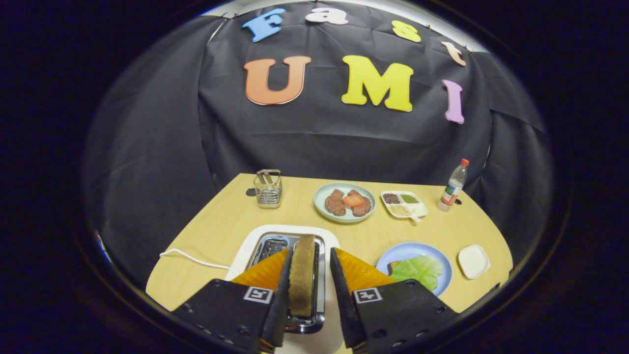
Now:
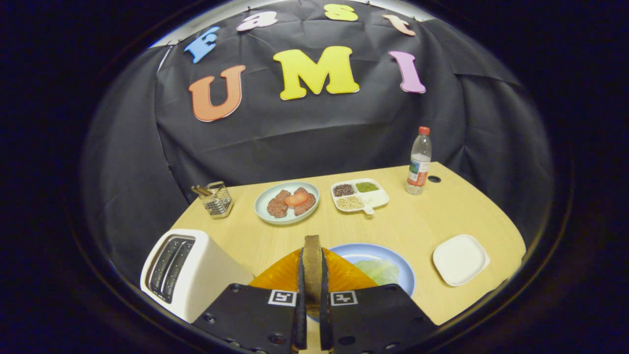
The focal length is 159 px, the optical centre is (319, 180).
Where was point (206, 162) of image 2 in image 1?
[247, 145]
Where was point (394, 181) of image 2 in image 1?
[429, 198]
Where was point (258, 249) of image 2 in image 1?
hidden
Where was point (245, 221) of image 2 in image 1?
[301, 214]
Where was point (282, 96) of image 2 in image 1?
[343, 99]
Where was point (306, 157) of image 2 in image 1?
[353, 161]
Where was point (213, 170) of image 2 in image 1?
[253, 155]
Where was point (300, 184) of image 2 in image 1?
[353, 186]
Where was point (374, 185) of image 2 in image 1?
[415, 198]
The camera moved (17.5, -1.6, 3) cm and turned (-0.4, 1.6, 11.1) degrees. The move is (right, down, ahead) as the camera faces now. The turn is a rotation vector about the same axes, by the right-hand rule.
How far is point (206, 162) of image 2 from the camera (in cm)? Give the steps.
Match in image 1: (247, 145)
Lens distortion: too large to triangulate
Depth ~ 64.7 cm
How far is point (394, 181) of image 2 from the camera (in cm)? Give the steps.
Match in image 1: (429, 198)
Lens distortion: too large to triangulate
Depth ~ 52.7 cm
